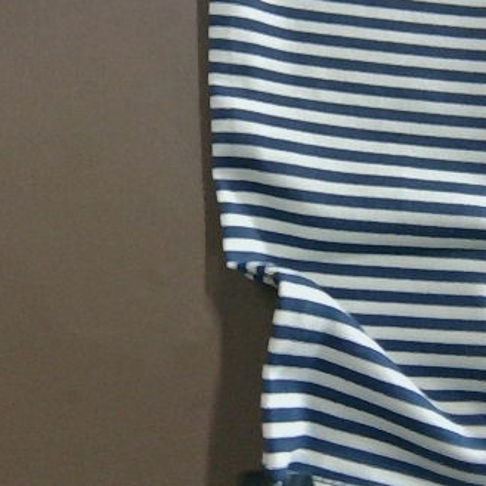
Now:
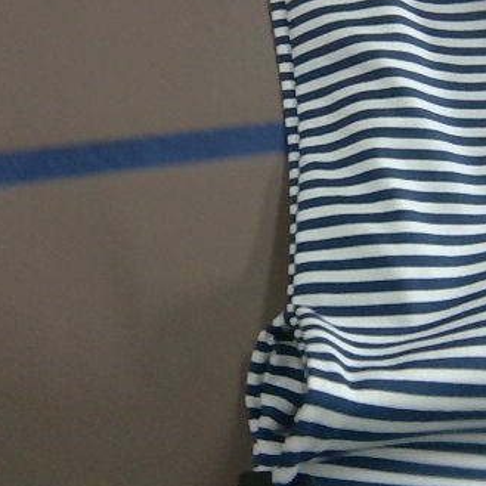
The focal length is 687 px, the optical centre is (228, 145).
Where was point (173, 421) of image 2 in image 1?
out of view
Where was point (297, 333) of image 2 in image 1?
out of view
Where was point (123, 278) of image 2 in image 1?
out of view
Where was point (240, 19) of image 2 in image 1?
out of view
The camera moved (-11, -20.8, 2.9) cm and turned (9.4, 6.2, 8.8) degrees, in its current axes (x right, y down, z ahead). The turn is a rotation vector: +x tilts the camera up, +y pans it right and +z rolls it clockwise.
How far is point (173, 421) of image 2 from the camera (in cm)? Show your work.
Same point in image 1: out of view, so can't triangulate
Estimated depth ≈ 18.7 cm
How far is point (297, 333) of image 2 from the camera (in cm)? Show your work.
Same point in image 1: out of view, so can't triangulate
Estimated depth ≈ 19.7 cm
